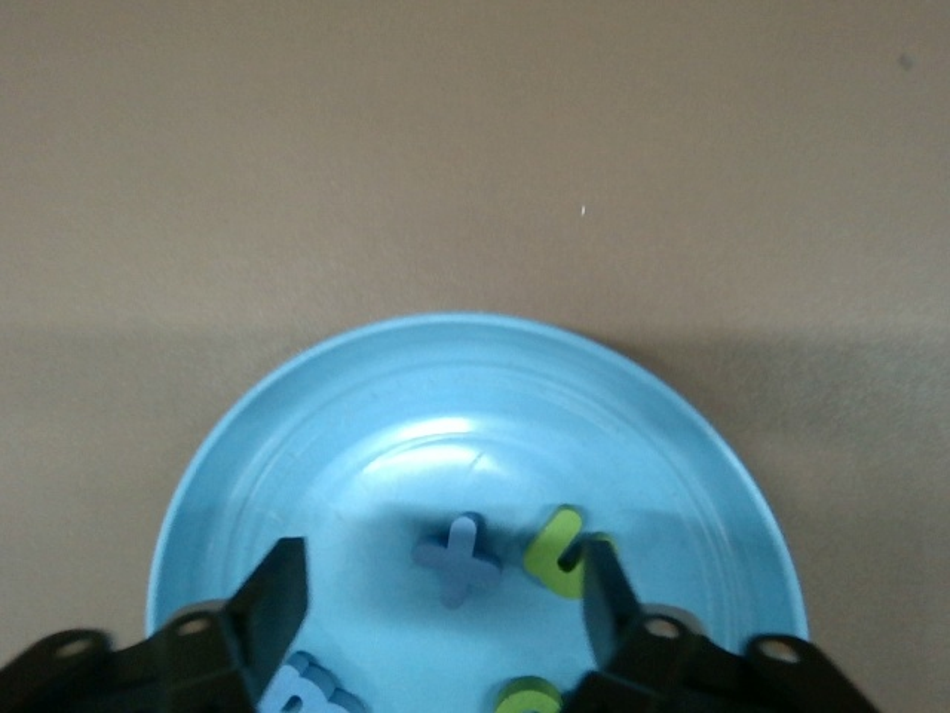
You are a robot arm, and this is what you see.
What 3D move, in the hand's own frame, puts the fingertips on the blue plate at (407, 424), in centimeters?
left: 1.4 cm, up: 3.9 cm and forward: 3.1 cm
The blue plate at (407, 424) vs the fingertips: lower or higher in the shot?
higher
